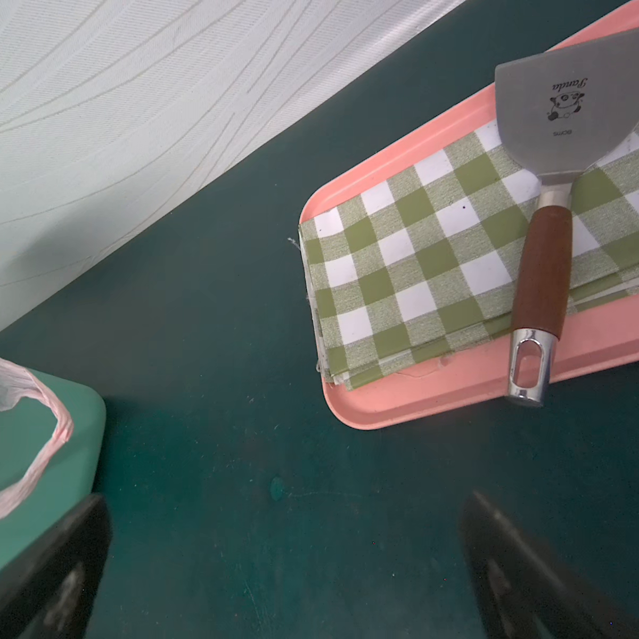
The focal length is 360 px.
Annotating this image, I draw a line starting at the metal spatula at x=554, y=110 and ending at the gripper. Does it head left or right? Left.
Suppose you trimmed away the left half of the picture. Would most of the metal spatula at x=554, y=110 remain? Yes.
